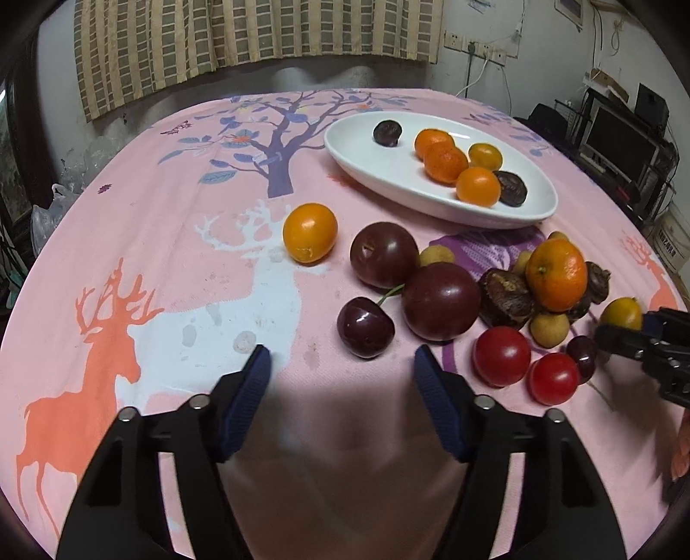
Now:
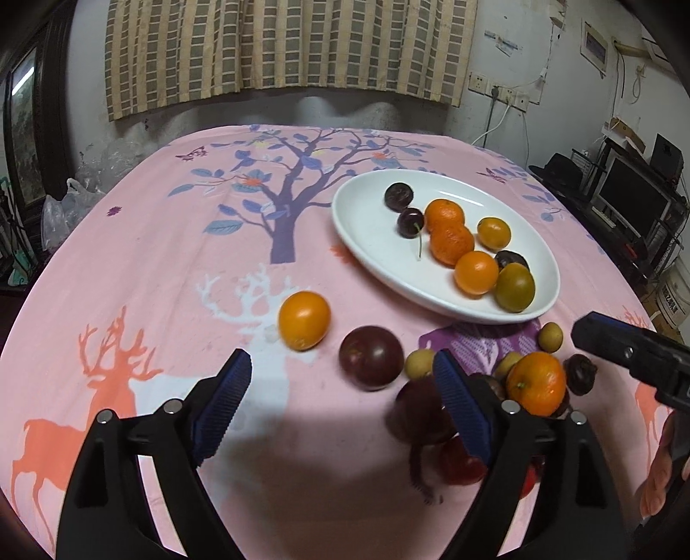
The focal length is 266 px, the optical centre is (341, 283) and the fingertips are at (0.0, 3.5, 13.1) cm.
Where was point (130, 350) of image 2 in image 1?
[128, 297]
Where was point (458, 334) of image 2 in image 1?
[467, 241]
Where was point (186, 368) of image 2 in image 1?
[188, 301]
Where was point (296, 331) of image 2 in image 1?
[302, 239]
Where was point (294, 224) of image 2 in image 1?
[287, 164]
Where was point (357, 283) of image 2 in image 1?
[359, 201]
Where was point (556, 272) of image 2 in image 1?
[552, 190]
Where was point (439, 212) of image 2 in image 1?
[429, 138]
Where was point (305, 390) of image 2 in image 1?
[319, 300]
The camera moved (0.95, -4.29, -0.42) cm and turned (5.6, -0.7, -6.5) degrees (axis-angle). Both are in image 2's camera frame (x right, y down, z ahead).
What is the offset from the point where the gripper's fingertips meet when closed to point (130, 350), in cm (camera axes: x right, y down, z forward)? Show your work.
Same point in image 1: (128, 297)
Lens distortion: too large to triangulate
Depth by eye ≈ 14.8 cm
Right of the camera ≈ -15.9 cm
Down from the camera ≈ 5.1 cm
From the fingertips = (right, down, depth) - fingertips = (-15.9, 5.1, 14.8) - (0.0, 3.5, 13.1) = (-15.9, 1.6, 1.7) cm
Between the fingers? no
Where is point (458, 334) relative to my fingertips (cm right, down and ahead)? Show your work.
Same point in image 1: (467, 241)
Lens distortion: too large to triangulate
Depth by eye ≈ 19.2 cm
Right of the camera ≈ 9.2 cm
Down from the camera ≈ 4.0 cm
From the fingertips = (right, down, depth) - fingertips = (9.2, 4.0, 19.2) - (0.0, 3.5, 13.1) = (9.2, 0.5, 6.1) cm
Between the fingers? no
